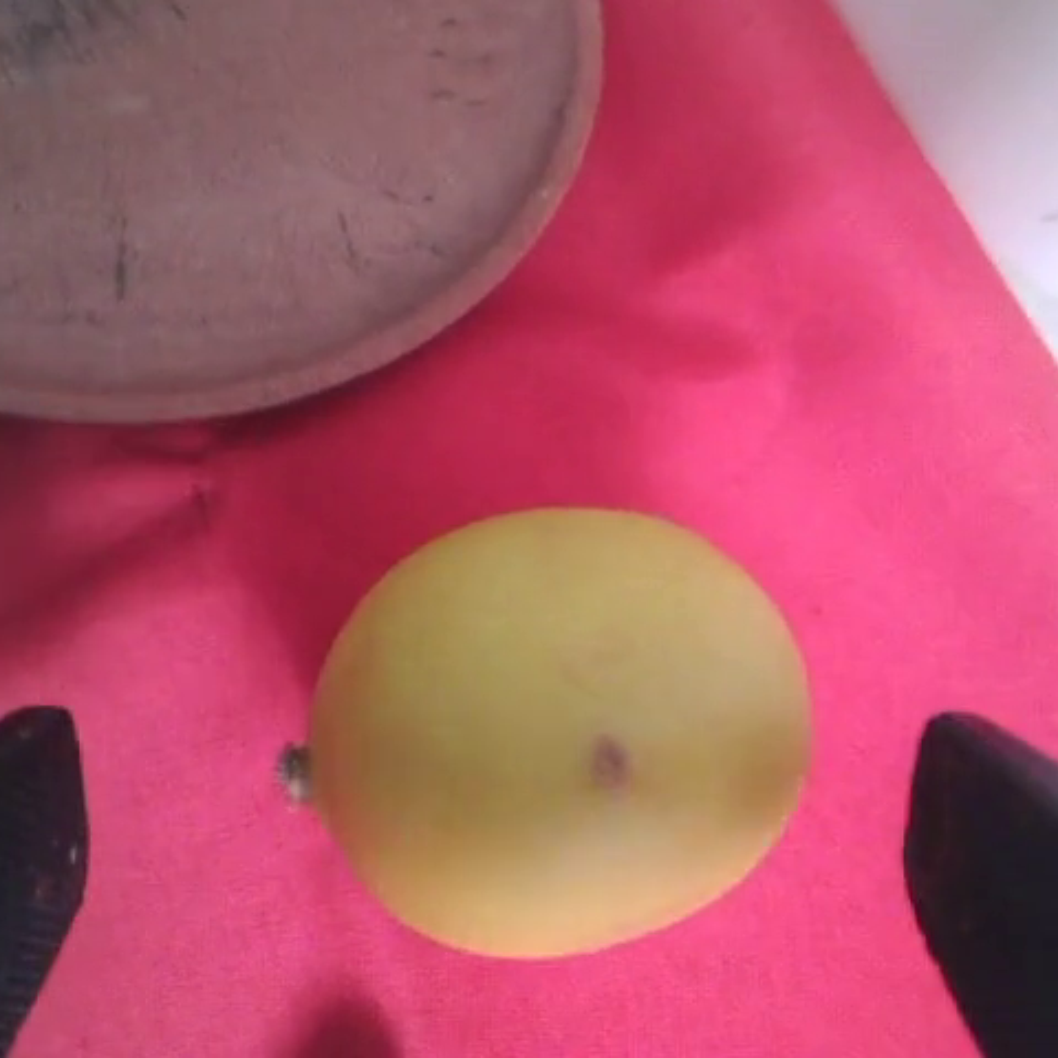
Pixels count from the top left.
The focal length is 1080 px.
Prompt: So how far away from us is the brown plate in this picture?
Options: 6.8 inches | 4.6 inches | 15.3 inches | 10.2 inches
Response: 6.8 inches

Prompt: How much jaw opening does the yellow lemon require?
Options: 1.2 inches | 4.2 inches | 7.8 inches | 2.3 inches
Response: 2.3 inches

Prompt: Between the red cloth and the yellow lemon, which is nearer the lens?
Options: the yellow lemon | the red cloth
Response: the yellow lemon

